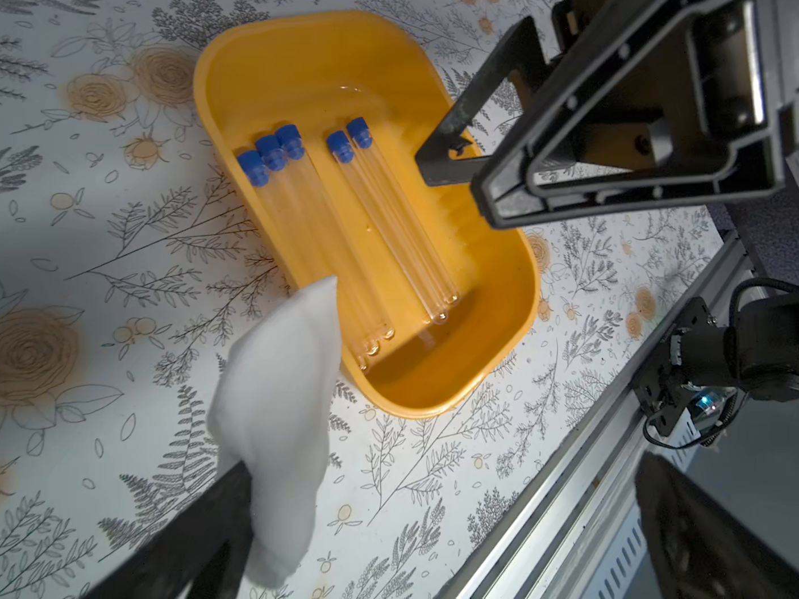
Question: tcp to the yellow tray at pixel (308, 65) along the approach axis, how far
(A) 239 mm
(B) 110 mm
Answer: (A)

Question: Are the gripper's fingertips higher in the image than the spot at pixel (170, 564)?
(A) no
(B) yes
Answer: (B)

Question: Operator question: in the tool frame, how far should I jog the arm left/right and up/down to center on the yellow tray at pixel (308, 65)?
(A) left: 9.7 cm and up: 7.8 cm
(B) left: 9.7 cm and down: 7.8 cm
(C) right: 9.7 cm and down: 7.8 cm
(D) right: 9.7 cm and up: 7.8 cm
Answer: (A)

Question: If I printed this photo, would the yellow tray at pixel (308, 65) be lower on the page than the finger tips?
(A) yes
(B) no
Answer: (B)

